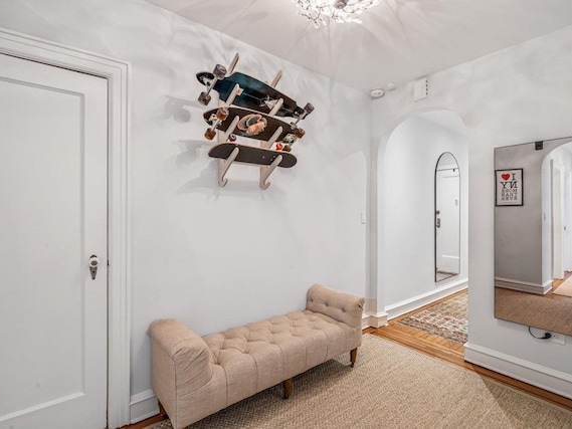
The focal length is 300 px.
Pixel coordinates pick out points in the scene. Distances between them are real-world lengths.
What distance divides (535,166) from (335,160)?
1.62 meters

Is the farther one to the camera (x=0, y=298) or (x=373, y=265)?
(x=373, y=265)

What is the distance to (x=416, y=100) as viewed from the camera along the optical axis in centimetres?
298

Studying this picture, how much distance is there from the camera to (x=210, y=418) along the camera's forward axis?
188 centimetres

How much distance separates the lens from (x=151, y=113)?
1930 mm

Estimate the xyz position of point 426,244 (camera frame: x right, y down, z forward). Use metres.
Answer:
(2.00, 0.43, 4.19)

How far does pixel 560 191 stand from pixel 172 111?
2.84m

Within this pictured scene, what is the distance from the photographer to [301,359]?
2050 mm

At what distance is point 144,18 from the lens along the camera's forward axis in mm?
1900

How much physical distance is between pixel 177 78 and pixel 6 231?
132cm

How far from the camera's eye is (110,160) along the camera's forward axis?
1.79 metres

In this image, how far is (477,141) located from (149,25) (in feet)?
8.88

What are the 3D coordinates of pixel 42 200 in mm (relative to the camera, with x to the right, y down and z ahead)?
(-1316, -76, 1625)

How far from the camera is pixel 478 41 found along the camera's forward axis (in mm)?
2298

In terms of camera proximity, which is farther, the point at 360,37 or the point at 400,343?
the point at 400,343

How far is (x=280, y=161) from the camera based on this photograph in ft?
7.57

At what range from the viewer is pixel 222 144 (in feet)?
6.46

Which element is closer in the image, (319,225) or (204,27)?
(204,27)

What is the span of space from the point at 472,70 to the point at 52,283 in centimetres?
349

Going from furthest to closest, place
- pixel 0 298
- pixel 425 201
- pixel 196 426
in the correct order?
pixel 425 201, pixel 196 426, pixel 0 298

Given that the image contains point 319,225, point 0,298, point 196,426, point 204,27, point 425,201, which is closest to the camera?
point 0,298

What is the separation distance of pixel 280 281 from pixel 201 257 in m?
0.78

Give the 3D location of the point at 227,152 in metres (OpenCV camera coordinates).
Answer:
(-0.40, -0.43, 2.04)
